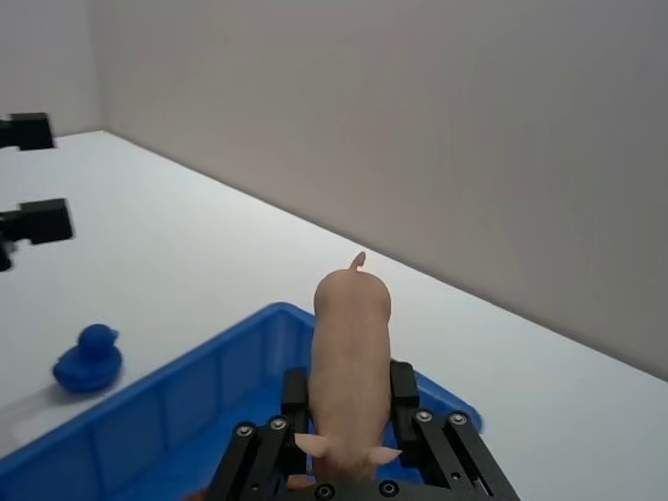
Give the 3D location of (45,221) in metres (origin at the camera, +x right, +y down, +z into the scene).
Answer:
(-0.127, -0.013, 0.209)

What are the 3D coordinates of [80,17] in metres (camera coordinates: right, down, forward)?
(-0.422, -0.389, 0.797)

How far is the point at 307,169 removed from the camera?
65.2 centimetres

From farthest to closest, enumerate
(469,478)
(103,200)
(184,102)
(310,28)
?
(184,102), (103,200), (310,28), (469,478)

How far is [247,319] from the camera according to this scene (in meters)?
0.35

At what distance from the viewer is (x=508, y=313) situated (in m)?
0.53

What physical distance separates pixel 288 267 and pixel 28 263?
0.903ft

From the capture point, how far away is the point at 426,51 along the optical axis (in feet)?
1.65

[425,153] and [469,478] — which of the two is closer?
[469,478]

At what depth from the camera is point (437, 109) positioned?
0.52 meters

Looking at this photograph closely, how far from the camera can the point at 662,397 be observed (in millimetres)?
435

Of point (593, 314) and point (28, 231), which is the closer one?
point (28, 231)

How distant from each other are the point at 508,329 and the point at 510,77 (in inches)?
9.99

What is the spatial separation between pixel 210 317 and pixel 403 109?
0.31m

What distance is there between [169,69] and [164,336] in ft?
1.63

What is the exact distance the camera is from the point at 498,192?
50.4cm

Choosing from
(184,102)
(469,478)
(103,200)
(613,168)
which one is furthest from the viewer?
(184,102)

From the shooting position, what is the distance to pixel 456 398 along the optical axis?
0.31 meters

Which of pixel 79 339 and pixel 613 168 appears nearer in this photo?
pixel 79 339

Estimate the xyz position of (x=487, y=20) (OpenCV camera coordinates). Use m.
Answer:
(0.147, -0.221, 0.459)

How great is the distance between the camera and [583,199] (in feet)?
1.50

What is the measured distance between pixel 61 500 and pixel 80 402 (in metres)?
0.11

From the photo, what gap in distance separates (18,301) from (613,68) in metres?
0.58
